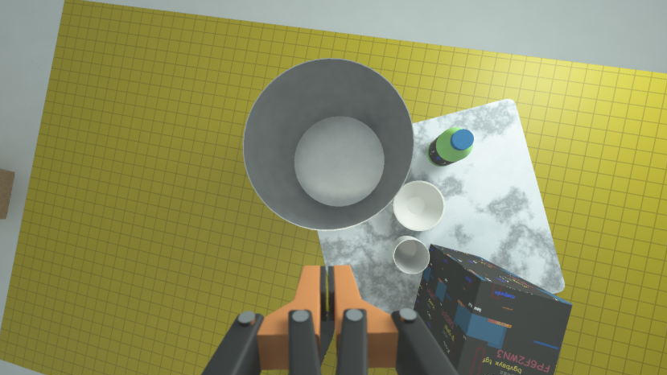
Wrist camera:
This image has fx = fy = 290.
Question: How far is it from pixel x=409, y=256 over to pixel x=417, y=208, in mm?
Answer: 92

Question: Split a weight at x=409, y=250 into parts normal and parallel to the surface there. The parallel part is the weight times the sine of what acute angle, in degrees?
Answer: 0

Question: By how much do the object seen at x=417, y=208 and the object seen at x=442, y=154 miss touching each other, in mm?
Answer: 39

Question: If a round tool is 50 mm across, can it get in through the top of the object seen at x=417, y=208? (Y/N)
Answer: Y

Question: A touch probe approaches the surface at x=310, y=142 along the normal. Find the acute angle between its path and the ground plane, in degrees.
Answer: 90

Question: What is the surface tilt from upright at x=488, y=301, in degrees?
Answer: 90

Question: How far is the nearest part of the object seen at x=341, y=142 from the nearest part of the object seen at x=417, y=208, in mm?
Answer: 27

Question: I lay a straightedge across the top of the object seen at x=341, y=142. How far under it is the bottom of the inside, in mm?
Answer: 182

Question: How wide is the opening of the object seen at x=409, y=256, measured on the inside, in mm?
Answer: 55

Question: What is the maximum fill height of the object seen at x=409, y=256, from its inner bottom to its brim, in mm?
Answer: 83

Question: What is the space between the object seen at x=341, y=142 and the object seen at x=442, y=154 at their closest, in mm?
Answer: 60

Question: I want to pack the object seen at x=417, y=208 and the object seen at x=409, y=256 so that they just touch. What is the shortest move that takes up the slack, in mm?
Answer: 12

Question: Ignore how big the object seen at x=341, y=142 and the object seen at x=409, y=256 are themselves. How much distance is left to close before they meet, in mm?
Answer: 73

